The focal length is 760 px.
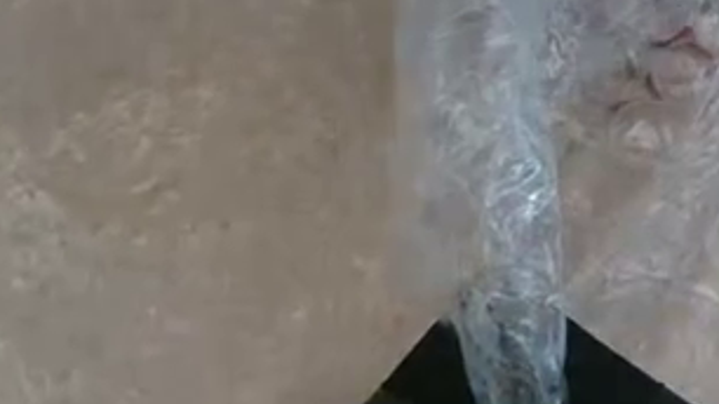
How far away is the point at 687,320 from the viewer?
0.601 ft

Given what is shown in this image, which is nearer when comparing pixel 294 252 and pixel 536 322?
pixel 536 322

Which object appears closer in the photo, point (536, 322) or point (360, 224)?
point (536, 322)

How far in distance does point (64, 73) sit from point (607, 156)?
12.8 centimetres

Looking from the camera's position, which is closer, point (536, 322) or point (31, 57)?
point (536, 322)

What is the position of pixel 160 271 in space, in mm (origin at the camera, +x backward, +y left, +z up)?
(-154, 38, -14)

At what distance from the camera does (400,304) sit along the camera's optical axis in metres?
0.17

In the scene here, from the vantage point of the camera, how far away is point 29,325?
145 mm

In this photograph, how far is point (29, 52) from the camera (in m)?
0.16

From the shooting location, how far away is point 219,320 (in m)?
0.15

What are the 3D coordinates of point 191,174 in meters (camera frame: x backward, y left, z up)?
(-0.162, 0.034, 0.006)

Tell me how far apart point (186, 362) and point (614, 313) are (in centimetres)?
9.9

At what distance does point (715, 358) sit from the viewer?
7.19 inches

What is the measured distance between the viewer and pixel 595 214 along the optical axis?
186mm

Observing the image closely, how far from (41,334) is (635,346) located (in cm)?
12.9

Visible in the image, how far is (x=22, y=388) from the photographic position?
0.465ft

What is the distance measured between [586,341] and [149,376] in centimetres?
9.2

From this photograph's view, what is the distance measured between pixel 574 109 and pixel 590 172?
1.7cm

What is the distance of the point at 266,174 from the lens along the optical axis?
0.17 meters

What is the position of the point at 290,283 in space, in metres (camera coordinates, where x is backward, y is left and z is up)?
(-0.160, 0.014, -0.017)
